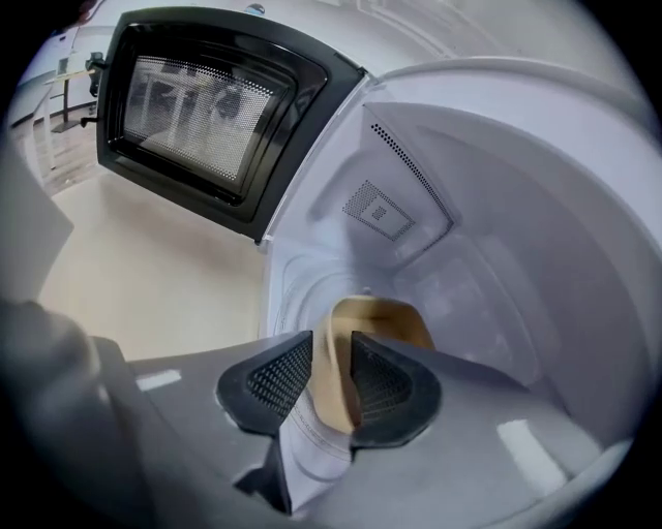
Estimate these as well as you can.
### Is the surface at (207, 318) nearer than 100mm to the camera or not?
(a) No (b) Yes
(a) No

